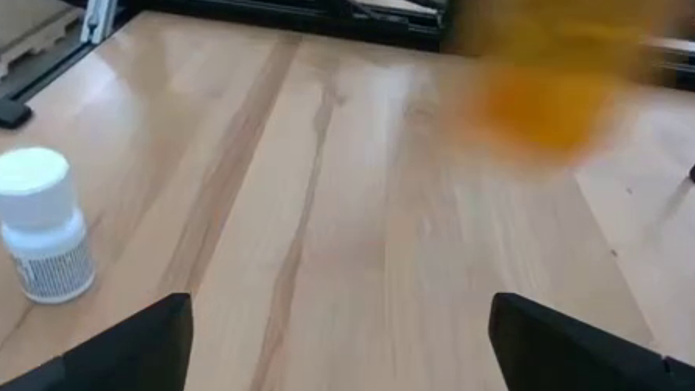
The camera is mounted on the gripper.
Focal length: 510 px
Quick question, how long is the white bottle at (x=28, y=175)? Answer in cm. 7.2 cm.
